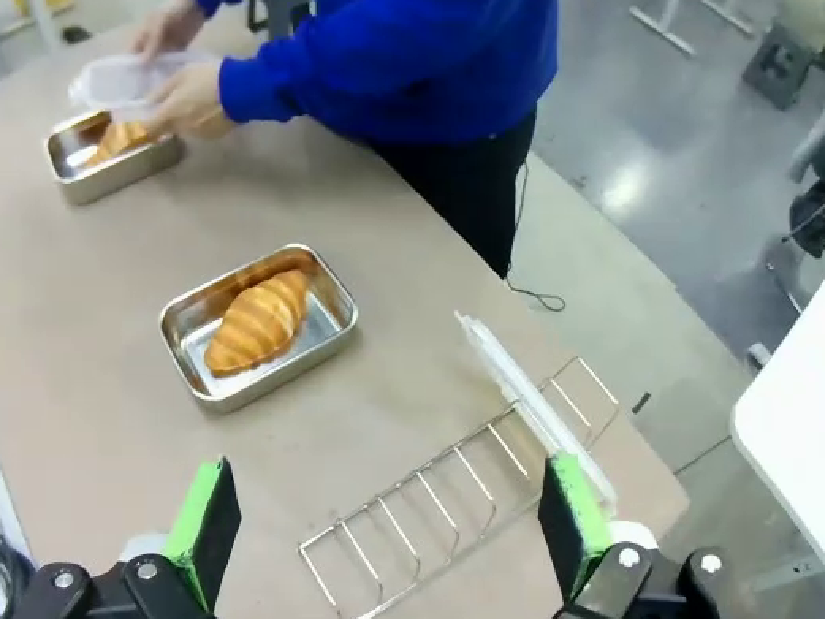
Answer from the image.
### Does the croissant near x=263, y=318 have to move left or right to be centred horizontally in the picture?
Right

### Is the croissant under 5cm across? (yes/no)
No

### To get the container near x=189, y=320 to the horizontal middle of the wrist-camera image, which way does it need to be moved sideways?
Right

